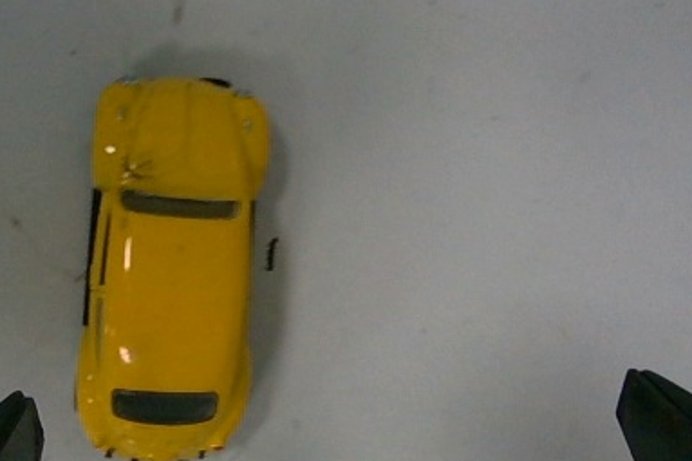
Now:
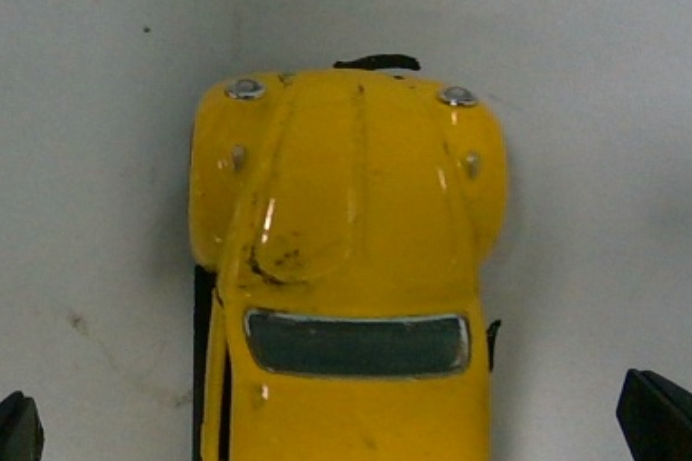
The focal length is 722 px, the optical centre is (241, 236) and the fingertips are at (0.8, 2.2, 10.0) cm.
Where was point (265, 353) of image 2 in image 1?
[127, 208]
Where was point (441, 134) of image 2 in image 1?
[232, 109]
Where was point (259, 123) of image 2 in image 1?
[134, 97]
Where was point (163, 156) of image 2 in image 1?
[77, 124]
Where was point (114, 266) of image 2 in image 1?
[43, 189]
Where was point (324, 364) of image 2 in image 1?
[161, 211]
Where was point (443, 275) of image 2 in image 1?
[227, 176]
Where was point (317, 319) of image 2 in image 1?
[159, 195]
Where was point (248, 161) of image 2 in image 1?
[127, 116]
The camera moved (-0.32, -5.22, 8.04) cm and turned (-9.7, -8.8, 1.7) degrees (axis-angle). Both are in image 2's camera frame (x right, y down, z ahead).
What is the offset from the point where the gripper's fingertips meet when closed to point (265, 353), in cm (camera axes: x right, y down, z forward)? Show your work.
In image 1: (127, 208)
Lens distortion: small
Corrected for the turn = (127, 208) rotated by (9.7, 8.8, -1.7) degrees = (235, 86)
Disparity in y = 86 - 353 = -267 px
Pixels from centre = 86 - 236 = -150 px
Depth = (focal length * move down - pixels from centre * move ahead) / disparity = (722 * (-5.22) - (-150) * 8.04) / (-267) = (-3768.84 - (-1206)) / (-267) = -2562.84 / (-267) = 9.6 cm
Right of the camera = (x - centre x) * depth / focal length = (265 - 241) * 9.6 / 722 = 0.3 cm
Down from the camera = (y - centre y) * depth / focal length = (353 - 236) * 9.6 / 722 = 1.6 cm
From the fingertips = (right, down, depth) - fingertips = (0.3, 1.6, 9.6) - (0.8, 2.2, 10.0) = (-0.5, -0.6, -0.4) cm
Would closing now pinch that exact spot? yes
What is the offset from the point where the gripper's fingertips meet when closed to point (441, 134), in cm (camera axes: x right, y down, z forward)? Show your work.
In image 1: (232, 109)
Lens distortion: small
Corrected for the turn = (232, 109) rotated by (9.7, 8.8, -1.7) degrees = (340, -26)
Disparity in y = -26 - 134 = -160 px
Pixels from centre = -26 - 236 = -262 px
Depth = (focal length * move down - pixels from centre * move ahead) / disparity = (722 * (-5.22) - (-262) * 8.04) / (-160) = (-3768.84 - (-2106.48)) / (-160) = -1662.36 / (-160) = 10.4 cm
Right of the camera = (x - centre x) * depth / focal length = (441 - 241) * 10.4 / 722 = 2.9 cm
Down from the camera = (y - centre y) * depth / focal length = (134 - 236) * 10.4 / 722 = -1.5 cm
From the fingertips = (right, down, depth) - fingertips = (2.9, -1.5, 10.4) - (0.8, 2.2, 10.0) = (2.1, -3.7, 0.4) cm
Would closing now pinch that exact spot? no
